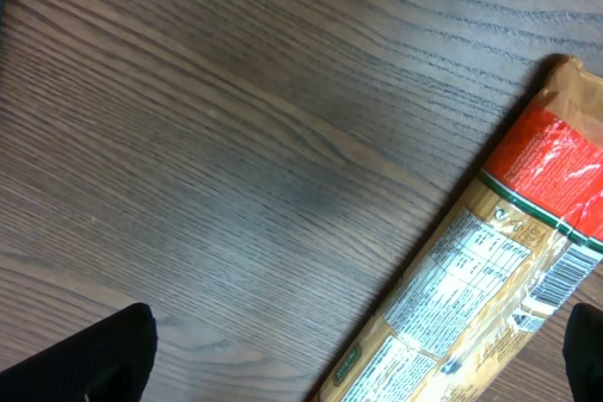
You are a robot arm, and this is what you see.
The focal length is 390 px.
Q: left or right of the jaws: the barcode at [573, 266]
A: Right.
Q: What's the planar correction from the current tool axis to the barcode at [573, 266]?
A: 4.6 in to the right, 2.1 in down.
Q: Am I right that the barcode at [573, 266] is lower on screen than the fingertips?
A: No.
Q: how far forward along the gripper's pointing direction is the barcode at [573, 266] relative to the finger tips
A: Around 3.6 in.
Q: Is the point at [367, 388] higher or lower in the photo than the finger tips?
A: Lower.
